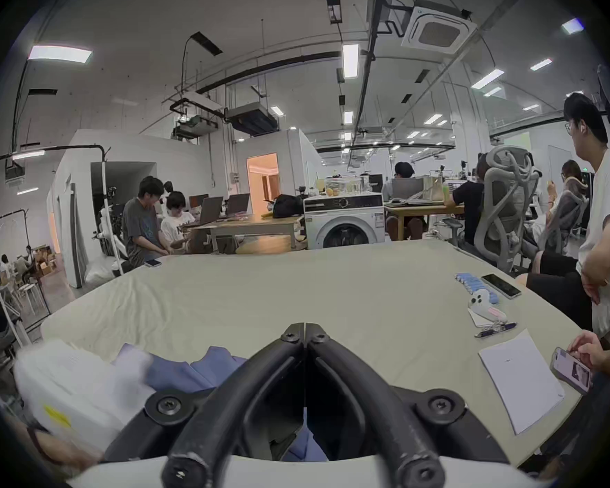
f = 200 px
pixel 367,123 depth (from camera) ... 232.4 inches.
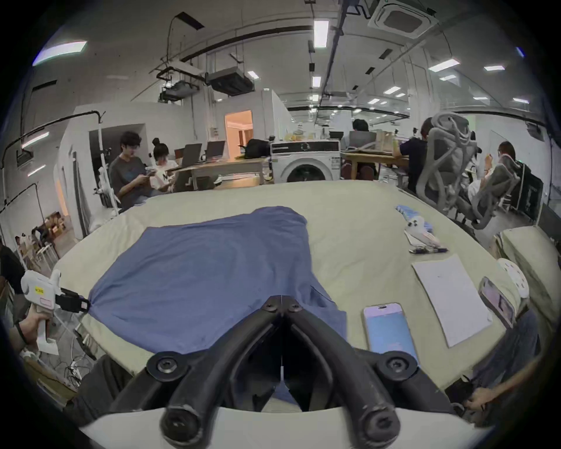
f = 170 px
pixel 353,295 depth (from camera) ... 10.2 inches.
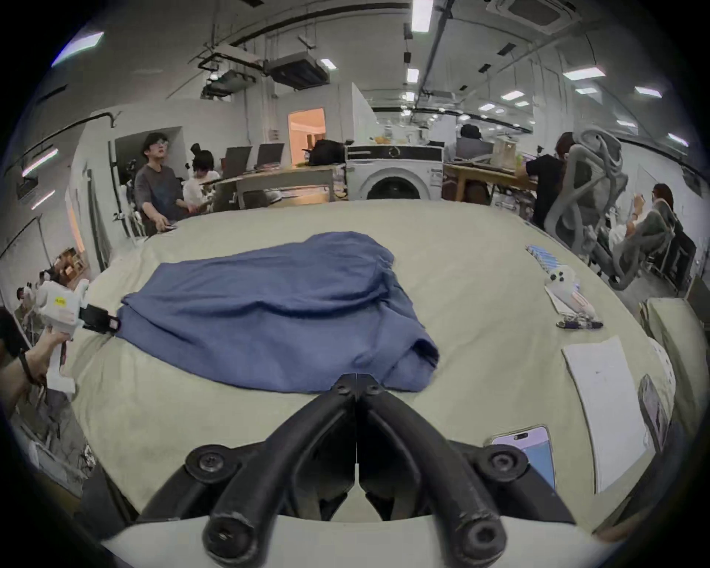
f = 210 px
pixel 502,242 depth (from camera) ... 18.7 inches.
